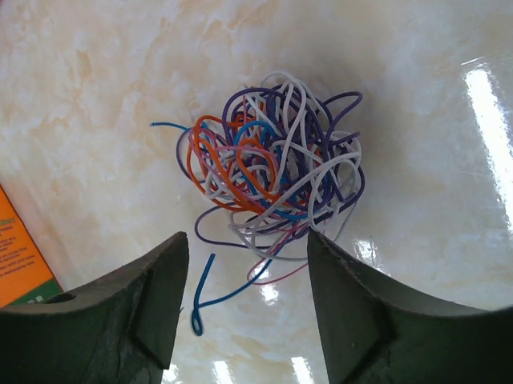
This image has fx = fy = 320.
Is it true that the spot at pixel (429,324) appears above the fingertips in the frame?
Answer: no
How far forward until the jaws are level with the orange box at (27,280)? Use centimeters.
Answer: 4.4 centimeters
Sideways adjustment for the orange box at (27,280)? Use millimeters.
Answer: left 208 millimeters
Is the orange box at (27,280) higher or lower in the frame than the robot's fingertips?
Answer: lower
